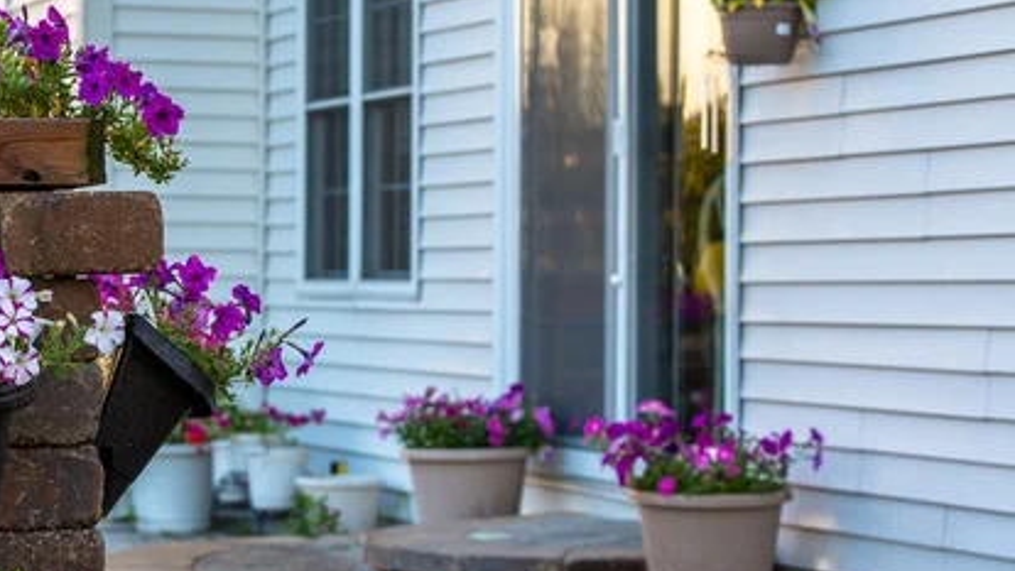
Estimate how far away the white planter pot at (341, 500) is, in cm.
1014.1
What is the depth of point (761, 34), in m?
7.125
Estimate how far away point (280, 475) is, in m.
10.852
